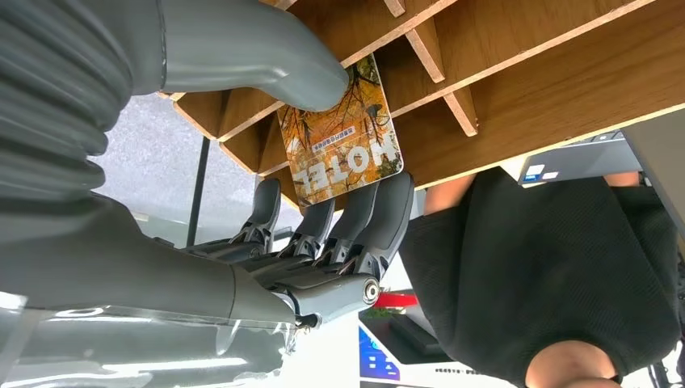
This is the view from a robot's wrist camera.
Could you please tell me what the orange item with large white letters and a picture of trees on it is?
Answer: A notebook with an autumn-tree cover
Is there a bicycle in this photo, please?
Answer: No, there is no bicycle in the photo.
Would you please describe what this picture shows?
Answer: In an upside-down view, a gray and black robotic hand holds an orange notebook with a tree design beside a wooden shelf, while a person in a dark top is nearby with a laptop and a lit screen in view.
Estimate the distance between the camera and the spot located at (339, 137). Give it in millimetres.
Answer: 131
